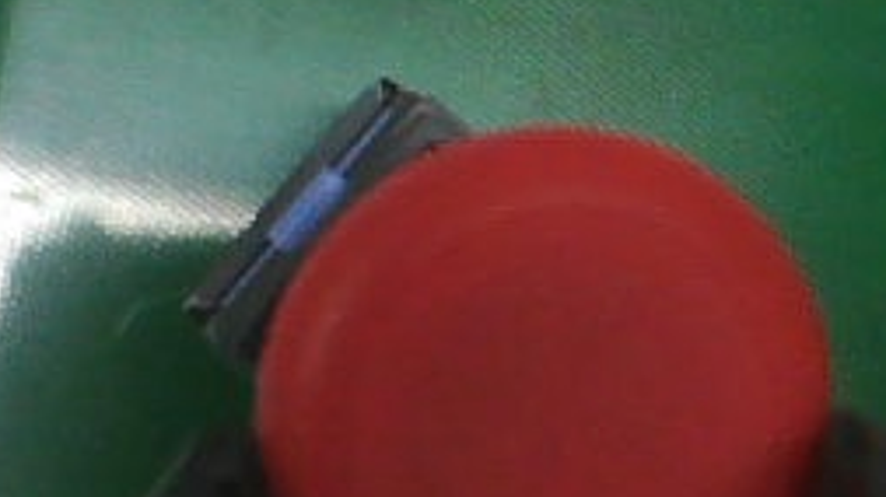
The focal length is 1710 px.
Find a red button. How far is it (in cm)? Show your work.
Location: (548, 386)
Edges: (262, 354), (802, 489)
Span in pixels = sqrt((802 - 262)**2 + (489 - 354)**2) = 557 px
Real span ~ 4.0 cm
Depth = focal length * real span / span in pixels = 1710 * 4.0 / 557 = 12.3 cm
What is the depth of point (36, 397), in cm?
19.1
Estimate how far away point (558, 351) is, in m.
0.119
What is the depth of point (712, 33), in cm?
20.9
